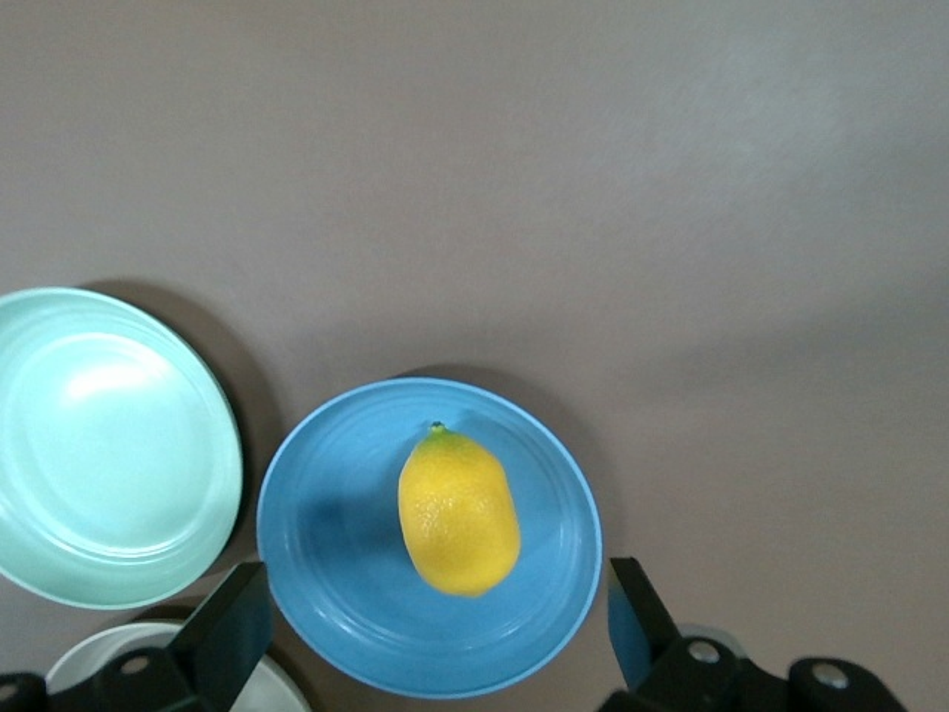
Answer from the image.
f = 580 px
Query: where's the lemon relative to the fingertips? xyz in cm, axes x right, y down, z forward
Result: (0.2, 1.2, 10.9)
